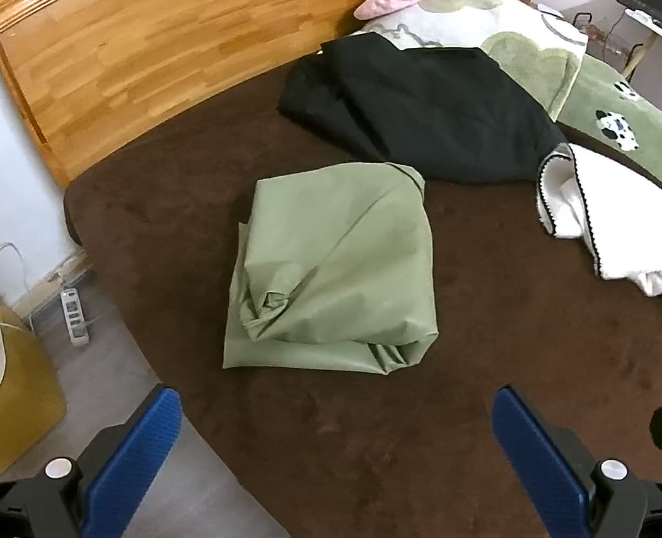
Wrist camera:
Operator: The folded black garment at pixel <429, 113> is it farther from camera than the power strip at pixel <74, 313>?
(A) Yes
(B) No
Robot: (B)
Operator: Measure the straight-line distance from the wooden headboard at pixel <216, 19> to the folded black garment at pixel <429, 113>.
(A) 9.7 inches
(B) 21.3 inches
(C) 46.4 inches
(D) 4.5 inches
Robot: (B)
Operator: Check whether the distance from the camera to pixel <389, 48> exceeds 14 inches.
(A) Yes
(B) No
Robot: (A)
